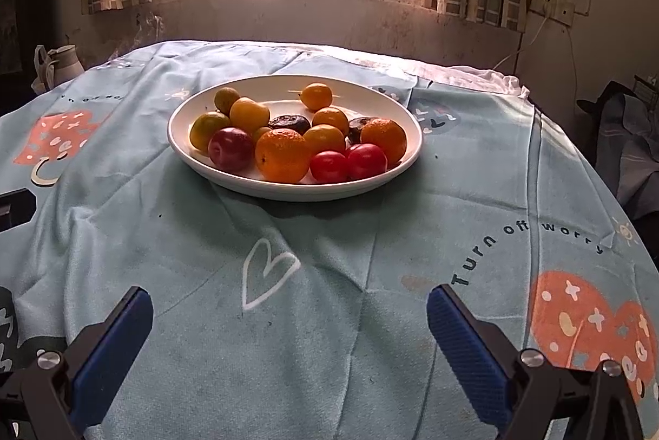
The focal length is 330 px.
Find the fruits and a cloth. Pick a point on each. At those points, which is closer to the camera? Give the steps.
Fruits: at (296, 136), depth ≈ 25.6 cm
Cloth: at (328, 306), depth ≈ 18.6 cm
Depths: 18.6 < 25.6
Answer: cloth
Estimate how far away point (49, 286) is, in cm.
18.5
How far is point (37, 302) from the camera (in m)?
0.170
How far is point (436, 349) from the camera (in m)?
0.155
